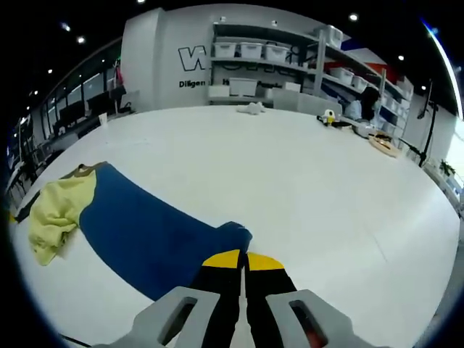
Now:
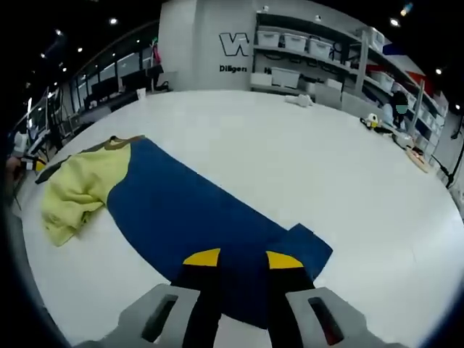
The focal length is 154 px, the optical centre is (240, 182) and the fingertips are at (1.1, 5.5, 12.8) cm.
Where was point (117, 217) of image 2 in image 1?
[89, 236]
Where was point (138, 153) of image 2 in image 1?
[102, 179]
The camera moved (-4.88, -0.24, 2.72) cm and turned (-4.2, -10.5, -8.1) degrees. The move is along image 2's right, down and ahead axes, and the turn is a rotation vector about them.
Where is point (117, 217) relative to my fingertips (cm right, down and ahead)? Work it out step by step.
In image 1: (89, 236)
Lens distortion: too large to triangulate
Depth by eye ~ 14.6 cm
Right of the camera ~ -15.6 cm
Down from the camera ~ 4.5 cm
Offset = (right, down, depth) - fingertips = (-15.6, 4.5, 14.6) - (1.1, 5.5, 12.8) = (-16.7, -1.0, 1.8) cm
Would the fingertips close on that exact spot? no
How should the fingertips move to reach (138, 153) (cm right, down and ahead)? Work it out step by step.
In image 1: (102, 179)
Lens distortion: too large to triangulate
Depth by eye ~ 24.9 cm
Right of the camera ~ -19.8 cm
Down from the camera ~ -5.6 cm
Offset = (right, down, depth) - fingertips = (-19.8, -5.6, 24.9) - (1.1, 5.5, 12.8) = (-20.9, -11.1, 12.1) cm
Would the fingertips close on that exact spot? no
